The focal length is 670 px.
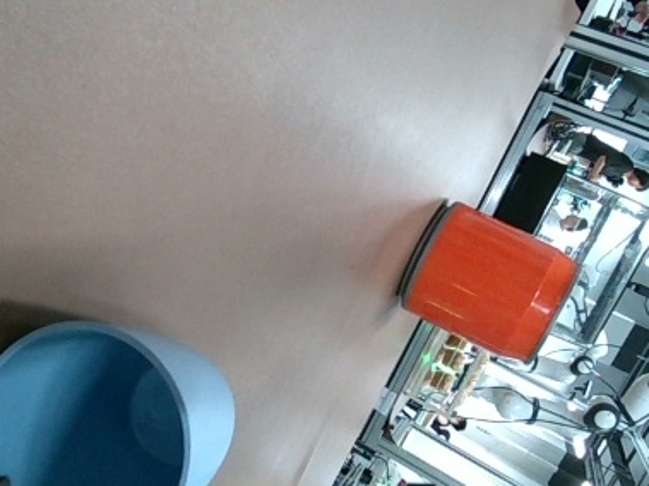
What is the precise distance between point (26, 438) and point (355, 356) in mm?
728

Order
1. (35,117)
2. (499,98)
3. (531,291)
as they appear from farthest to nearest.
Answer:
(499,98), (531,291), (35,117)

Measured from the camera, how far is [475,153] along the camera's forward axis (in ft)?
3.594

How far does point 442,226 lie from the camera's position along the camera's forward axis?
99.4 centimetres

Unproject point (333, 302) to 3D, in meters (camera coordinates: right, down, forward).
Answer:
(0.007, 0.058, 0.650)

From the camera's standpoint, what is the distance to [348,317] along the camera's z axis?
0.767 metres

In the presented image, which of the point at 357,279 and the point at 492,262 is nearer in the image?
the point at 357,279

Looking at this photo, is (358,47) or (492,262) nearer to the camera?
(358,47)

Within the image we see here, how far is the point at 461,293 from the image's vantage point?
971 millimetres

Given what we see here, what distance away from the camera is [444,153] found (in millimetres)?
828

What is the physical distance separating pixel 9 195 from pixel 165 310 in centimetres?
13.9

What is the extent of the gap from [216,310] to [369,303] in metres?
0.484

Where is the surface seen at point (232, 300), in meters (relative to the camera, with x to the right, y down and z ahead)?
(-0.055, 0.034, 0.392)

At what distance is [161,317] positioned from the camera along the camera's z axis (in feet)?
1.034

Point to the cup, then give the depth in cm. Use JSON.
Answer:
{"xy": [100, 442], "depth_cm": 27.7}

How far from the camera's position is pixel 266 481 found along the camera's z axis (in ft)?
2.549

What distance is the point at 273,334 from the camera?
20.02 inches

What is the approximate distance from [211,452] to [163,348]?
0.044m
